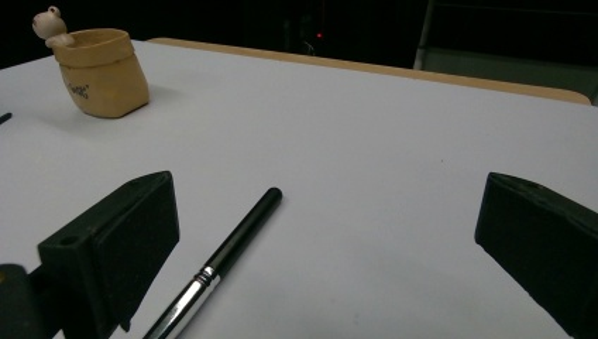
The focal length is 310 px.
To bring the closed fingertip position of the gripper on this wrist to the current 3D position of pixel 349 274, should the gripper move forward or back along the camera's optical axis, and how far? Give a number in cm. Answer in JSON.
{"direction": "forward", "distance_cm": 5.5}

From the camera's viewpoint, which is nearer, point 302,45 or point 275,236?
point 275,236

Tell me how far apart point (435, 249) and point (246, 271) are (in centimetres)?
11.0

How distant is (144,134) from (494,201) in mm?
304

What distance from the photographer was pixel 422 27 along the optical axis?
4.845 feet

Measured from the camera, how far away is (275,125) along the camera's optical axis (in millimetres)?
309

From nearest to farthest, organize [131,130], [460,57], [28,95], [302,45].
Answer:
[131,130] < [28,95] < [460,57] < [302,45]

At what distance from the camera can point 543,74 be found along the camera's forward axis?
134.2 centimetres

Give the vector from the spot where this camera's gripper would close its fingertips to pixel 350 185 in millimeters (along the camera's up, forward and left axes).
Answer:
(-6, 116, -30)

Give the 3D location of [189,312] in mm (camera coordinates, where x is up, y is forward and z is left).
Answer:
(-68, 144, 51)

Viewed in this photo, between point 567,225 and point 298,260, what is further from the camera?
point 298,260

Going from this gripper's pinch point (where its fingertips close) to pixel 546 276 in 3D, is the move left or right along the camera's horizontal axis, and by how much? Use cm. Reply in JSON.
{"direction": "right", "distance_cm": 5.0}

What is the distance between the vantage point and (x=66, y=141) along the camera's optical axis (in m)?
0.297

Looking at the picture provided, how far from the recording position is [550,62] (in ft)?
4.292

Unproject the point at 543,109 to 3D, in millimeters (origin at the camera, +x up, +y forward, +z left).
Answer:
(62, 314, -253)

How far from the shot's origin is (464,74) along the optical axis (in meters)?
1.516

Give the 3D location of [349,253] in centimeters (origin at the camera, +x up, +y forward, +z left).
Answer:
(-4.9, 17.9, -3.0)

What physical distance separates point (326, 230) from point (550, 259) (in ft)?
0.430

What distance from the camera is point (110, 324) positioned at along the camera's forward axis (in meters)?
0.061

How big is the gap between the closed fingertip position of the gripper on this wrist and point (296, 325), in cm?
7.7

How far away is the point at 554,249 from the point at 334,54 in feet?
6.505

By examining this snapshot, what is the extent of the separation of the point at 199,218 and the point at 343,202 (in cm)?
9.9

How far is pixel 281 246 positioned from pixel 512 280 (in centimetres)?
12.7

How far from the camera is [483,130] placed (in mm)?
285

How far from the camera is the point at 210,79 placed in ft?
1.366

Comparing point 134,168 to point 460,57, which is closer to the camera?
point 134,168

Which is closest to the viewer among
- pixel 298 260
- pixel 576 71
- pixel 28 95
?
pixel 298 260
